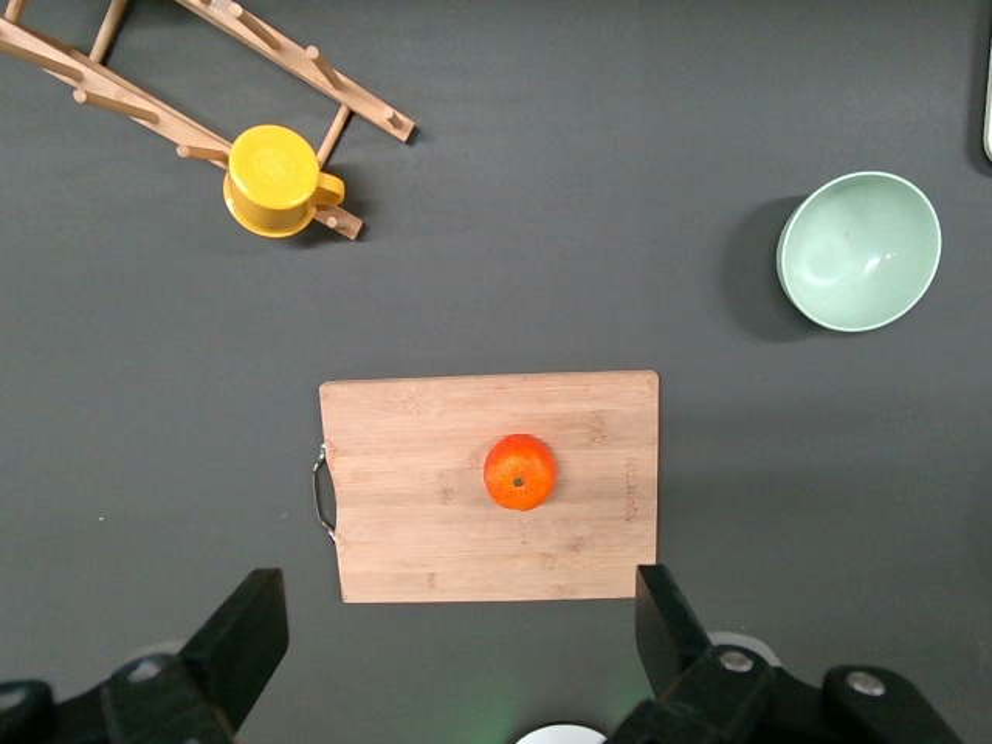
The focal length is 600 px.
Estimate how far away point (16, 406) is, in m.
0.61
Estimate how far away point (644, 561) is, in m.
0.62
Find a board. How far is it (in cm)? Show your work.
Position in the image: (402, 467)
Edge pixels: (335, 490), (658, 484)
Size in pixels = sqrt((658 - 335)^2 + (490 - 484)^2) = 323 px
Physical size: about 32.6 cm
Depth = focal length * physical size / size in pixels = 600 * 32.6 / 323 = 60.6 cm
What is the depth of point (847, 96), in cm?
53.4
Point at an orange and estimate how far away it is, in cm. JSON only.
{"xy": [518, 473], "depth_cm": 53.8}
